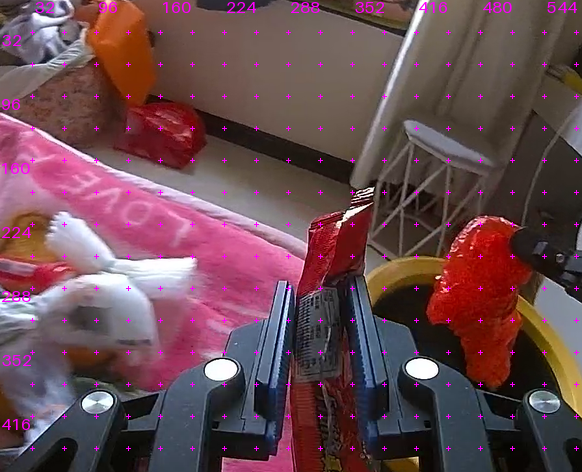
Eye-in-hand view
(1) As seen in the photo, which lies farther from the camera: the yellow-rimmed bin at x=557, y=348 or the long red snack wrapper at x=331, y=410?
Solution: the yellow-rimmed bin
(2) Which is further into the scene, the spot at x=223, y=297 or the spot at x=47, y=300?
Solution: the spot at x=223, y=297
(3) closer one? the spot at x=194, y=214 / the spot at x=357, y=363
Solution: the spot at x=357, y=363
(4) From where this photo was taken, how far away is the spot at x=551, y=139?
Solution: approximately 117.1cm
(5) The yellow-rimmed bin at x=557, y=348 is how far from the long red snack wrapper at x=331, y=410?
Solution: approximately 37.7cm
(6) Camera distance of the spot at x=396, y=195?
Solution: approximately 132.4cm
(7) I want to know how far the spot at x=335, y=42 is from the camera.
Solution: approximately 132.9cm
